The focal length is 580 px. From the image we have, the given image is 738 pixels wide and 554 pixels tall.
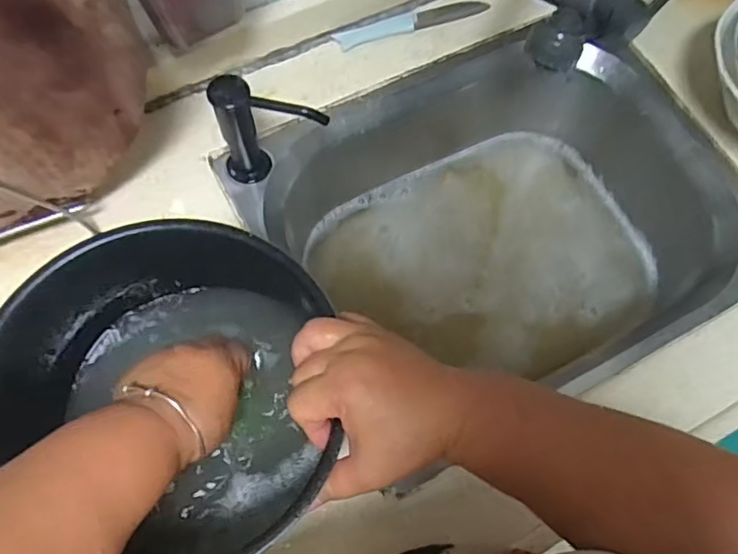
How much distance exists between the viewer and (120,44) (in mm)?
447

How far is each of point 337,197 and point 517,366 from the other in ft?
1.038

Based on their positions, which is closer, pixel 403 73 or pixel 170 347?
pixel 170 347

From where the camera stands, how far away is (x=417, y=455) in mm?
321

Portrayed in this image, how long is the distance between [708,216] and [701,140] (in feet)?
0.276

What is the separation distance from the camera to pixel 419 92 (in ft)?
2.351

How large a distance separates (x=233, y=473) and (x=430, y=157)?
1.726 ft

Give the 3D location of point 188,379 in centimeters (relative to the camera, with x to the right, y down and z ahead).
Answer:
(-11.7, 6.9, 37.8)

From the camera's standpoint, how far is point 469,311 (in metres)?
0.716

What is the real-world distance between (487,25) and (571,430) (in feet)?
1.856

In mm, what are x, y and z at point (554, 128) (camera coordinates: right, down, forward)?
(264, -207, 828)

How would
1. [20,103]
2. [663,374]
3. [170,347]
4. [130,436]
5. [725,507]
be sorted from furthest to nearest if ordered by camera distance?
[663,374] > [20,103] > [170,347] > [130,436] > [725,507]

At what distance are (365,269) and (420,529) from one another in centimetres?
35.1

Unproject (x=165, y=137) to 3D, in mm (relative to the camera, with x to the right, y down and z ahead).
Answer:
(-219, -148, 650)

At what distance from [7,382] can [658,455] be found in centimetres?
40.9

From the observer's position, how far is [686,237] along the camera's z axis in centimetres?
67.9

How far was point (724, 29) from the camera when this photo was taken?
0.609 metres

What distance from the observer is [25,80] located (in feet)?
1.447

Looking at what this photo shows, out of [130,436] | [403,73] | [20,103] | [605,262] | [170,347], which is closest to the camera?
[130,436]

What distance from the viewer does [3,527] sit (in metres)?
0.250

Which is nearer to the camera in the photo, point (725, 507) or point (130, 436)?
point (725, 507)

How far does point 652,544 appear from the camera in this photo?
280 mm

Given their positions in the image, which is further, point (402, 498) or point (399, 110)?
point (399, 110)
